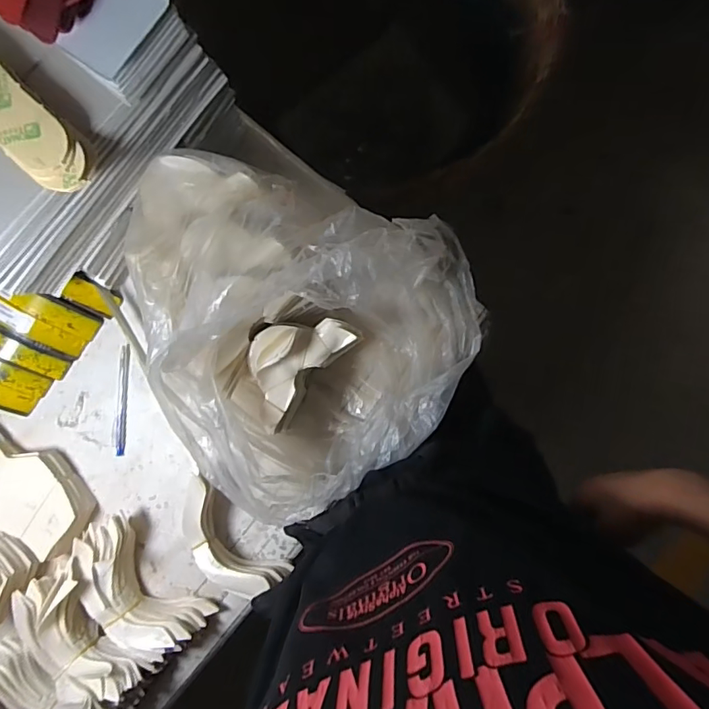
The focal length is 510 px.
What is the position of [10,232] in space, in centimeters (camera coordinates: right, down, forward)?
(-34.7, -12.3, 51.2)

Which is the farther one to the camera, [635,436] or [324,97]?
[635,436]

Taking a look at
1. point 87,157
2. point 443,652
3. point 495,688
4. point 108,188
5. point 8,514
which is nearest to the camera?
point 495,688

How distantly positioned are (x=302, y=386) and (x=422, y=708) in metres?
0.44

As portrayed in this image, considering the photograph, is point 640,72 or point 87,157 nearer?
point 87,157

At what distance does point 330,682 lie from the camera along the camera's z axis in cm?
28.2

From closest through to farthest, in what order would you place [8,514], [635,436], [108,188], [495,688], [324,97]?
[495,688] < [108,188] < [8,514] < [324,97] < [635,436]

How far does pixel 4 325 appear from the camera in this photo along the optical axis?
0.64 metres

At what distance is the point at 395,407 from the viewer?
1.855ft

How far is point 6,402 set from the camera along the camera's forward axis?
662 millimetres

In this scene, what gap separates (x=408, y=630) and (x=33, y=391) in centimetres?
60.5

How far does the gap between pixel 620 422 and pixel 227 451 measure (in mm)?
1492

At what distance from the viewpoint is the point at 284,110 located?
142.3 centimetres

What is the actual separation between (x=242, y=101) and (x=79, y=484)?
106.3cm

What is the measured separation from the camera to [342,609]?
350mm

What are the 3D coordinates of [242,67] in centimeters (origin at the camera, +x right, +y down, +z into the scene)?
(-28.5, -72.7, 128.7)

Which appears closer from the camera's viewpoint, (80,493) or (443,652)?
(443,652)

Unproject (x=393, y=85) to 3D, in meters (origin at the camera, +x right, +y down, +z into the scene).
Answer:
(0.109, -0.747, 1.413)

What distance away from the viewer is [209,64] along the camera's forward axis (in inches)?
21.93

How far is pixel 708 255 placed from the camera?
144.2 centimetres

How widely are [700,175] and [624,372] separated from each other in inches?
23.59

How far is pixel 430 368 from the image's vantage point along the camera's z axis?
56.9cm

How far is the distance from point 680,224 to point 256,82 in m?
1.25
